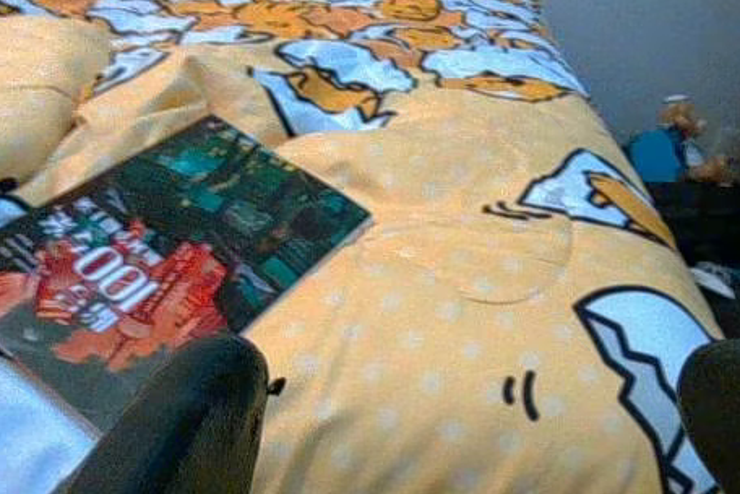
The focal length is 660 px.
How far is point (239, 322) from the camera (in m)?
0.346
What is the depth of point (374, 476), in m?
0.316
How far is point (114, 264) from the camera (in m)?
0.360
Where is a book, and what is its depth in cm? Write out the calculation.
Location: (177, 246)
Edge pixels: (12, 355), (278, 157)
Apparent span = sqrt((278 - 12)^2 + (355 - 157)^2) = 332 px
Real span ≈ 19.5 cm
Depth = focal length * real span / apparent span = 660 * 19.5 / 332 = 38.8 cm
